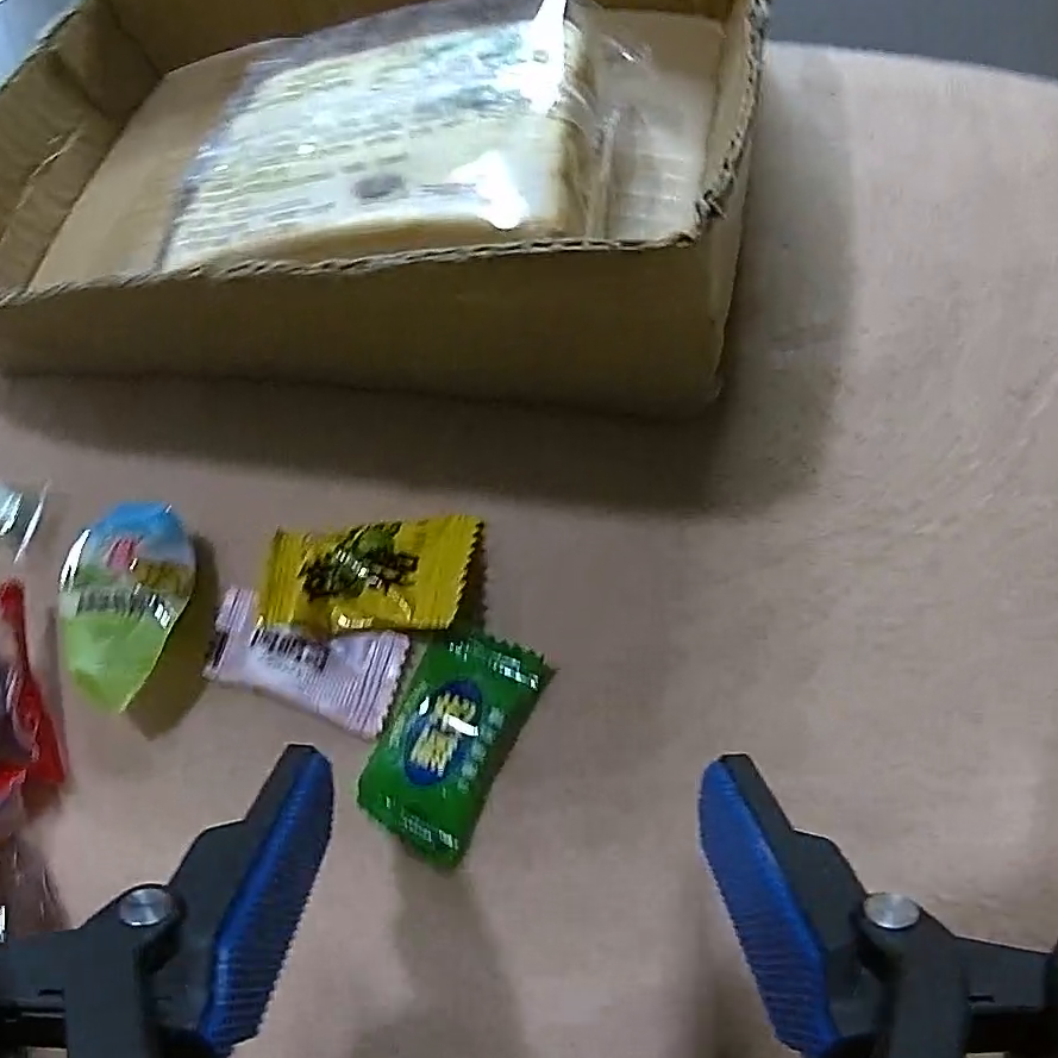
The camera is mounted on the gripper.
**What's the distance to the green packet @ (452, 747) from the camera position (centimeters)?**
Roughly 13.8 centimeters.

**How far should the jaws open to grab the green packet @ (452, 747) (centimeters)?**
2.4 centimeters, roughly.

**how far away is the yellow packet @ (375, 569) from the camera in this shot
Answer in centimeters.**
It's 14.8 centimeters away.

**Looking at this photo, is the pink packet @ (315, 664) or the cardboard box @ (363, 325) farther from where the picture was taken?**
The pink packet lies farther out.

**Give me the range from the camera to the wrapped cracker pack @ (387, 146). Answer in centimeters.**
14.2 centimeters or so.

